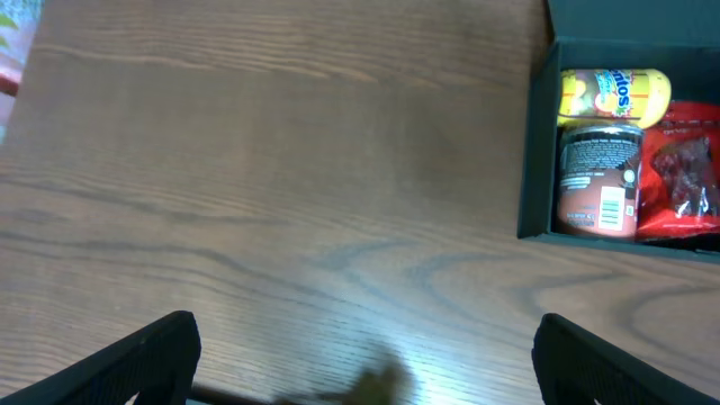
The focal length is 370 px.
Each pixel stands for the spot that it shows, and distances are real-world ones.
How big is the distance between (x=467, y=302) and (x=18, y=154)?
0.620m

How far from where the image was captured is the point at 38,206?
0.481 metres

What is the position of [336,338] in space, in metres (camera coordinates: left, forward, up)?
(0.028, 0.398, -0.147)

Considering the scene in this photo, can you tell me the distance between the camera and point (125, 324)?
17.20 inches

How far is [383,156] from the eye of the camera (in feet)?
1.385

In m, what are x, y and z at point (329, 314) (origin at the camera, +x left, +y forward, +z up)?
(0.037, 0.403, -0.123)

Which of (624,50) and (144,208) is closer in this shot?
(624,50)

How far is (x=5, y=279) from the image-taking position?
47.2 cm

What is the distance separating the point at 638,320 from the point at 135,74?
662mm

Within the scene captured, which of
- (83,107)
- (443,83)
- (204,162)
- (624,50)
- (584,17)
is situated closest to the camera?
(624,50)

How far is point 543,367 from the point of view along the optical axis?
8.9 cm

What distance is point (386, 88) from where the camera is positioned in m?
0.434

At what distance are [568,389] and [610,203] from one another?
0.958ft

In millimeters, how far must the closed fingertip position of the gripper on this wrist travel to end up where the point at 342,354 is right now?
327

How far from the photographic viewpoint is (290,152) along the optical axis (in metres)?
0.439

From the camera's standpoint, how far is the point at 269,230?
428 millimetres

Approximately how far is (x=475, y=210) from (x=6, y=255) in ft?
1.970

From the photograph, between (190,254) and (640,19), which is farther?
(190,254)

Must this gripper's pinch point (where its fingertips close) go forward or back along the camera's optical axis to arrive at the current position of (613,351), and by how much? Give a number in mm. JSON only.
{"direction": "back", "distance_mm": 24}

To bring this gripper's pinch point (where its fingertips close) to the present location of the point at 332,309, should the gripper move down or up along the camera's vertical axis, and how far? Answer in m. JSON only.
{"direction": "down", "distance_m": 0.084}

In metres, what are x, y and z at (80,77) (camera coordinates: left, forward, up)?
(0.393, 0.503, 0.175)

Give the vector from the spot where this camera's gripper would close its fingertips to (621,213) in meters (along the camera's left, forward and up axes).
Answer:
(-0.224, 0.216, 0.025)

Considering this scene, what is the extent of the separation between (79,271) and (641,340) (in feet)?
2.110

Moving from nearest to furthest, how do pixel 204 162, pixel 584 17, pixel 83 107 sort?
pixel 584 17 < pixel 204 162 < pixel 83 107

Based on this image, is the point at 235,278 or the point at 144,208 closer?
the point at 235,278

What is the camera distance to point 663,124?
1.152 feet

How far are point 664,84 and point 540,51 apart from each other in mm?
128
